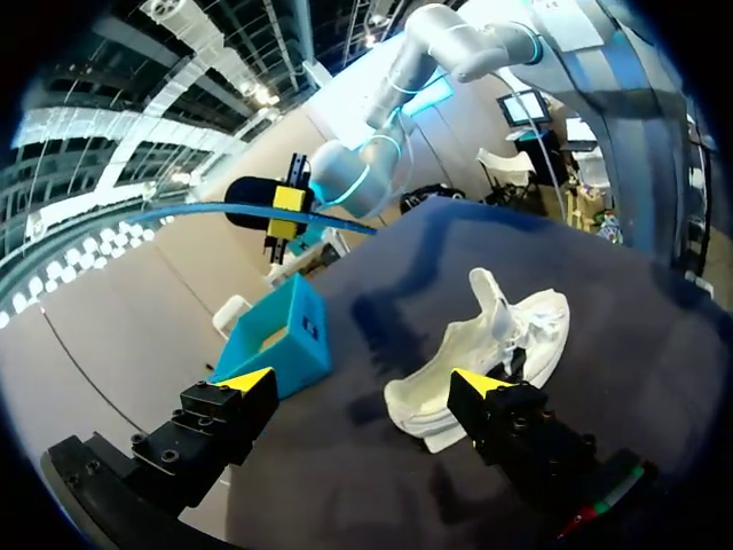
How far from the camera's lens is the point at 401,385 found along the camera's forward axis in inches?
10.40

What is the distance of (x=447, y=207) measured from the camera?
34.52 inches

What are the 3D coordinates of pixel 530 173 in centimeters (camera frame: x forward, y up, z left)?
(144.0, 84.6, -131.3)

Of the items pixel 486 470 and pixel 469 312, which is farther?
pixel 469 312

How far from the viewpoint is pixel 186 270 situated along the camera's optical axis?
2044 mm

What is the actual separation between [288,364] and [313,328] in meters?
0.133

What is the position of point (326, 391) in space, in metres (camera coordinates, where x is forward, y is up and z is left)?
(0.471, -0.233, 0.079)

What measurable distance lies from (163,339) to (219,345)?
0.693 m

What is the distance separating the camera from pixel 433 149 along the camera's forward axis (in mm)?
2028

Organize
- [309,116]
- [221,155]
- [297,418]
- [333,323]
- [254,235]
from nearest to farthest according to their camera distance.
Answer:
[297,418]
[333,323]
[309,116]
[254,235]
[221,155]

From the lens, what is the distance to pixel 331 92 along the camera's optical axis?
1.539 meters

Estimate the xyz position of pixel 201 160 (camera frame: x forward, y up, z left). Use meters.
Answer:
(5.214, 3.477, 4.730)

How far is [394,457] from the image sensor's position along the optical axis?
0.278 meters

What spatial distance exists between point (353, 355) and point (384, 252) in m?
0.454

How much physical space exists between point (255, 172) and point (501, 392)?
2.697 meters

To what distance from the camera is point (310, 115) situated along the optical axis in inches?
76.35

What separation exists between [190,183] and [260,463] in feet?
25.565

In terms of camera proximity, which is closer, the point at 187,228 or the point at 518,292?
the point at 518,292

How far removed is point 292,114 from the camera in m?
1.930

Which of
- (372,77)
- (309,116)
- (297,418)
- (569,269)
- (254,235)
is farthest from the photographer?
(254,235)

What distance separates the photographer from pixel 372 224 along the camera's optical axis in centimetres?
244.9

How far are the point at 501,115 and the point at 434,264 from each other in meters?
2.475

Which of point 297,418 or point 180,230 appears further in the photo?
point 180,230
